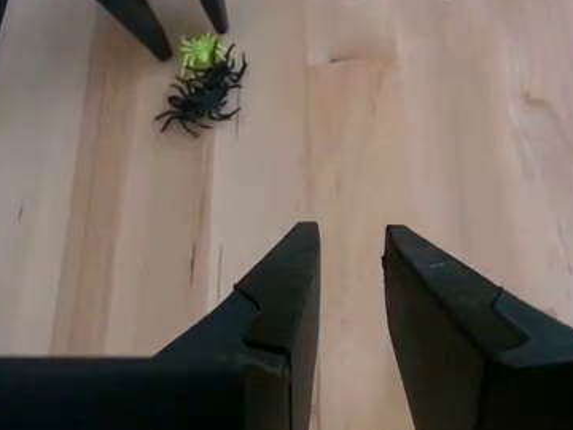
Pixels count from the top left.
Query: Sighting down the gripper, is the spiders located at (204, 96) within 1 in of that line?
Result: No.
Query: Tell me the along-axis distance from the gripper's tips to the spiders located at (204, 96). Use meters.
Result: About 0.154 m, forward only.
